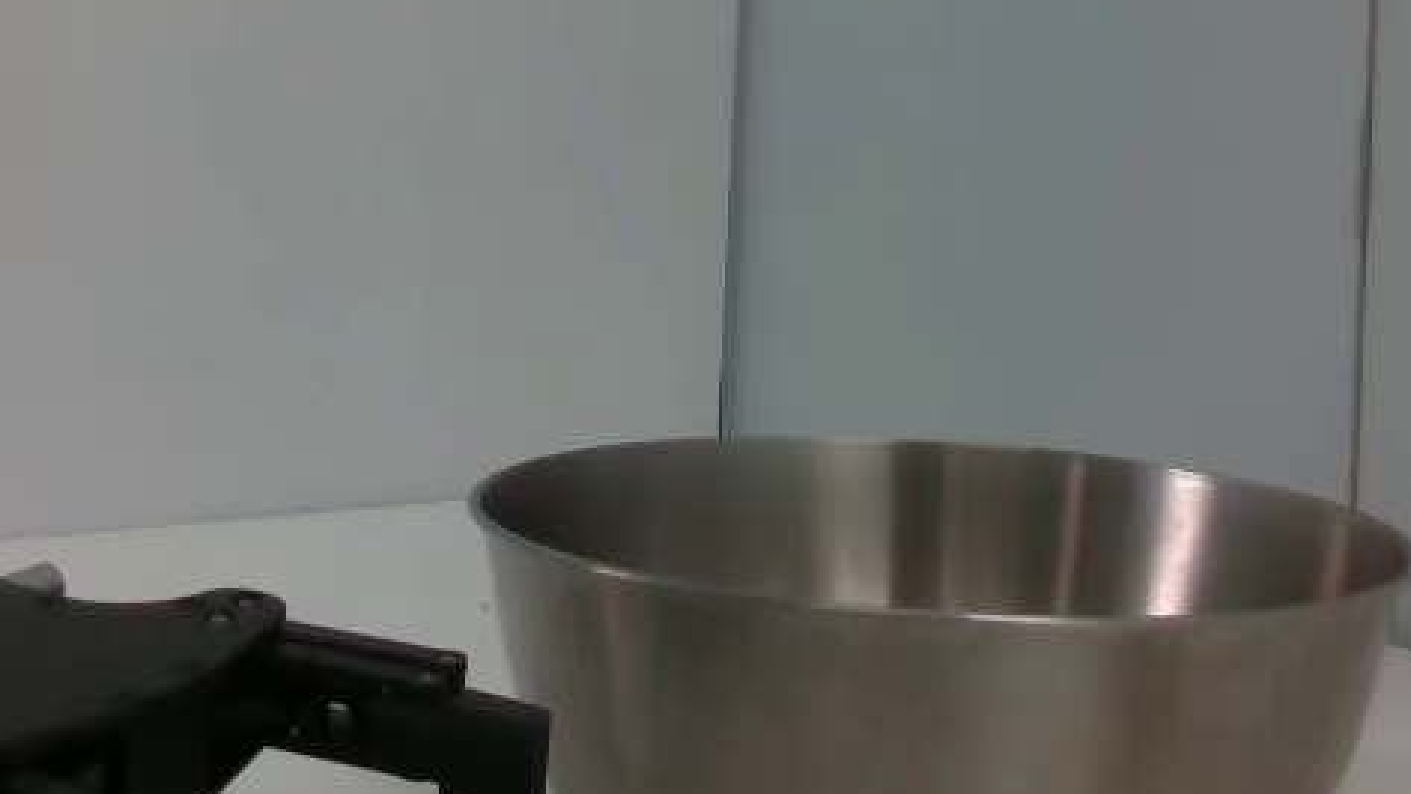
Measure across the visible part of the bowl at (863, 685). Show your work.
Actual size ≈ 19.4 cm
Opposite edges: (517, 685), (1370, 685)
Size in pixels = 1370 − 517 = 853 px
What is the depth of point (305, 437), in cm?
89.0
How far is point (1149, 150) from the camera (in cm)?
81.4
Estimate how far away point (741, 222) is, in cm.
104.3
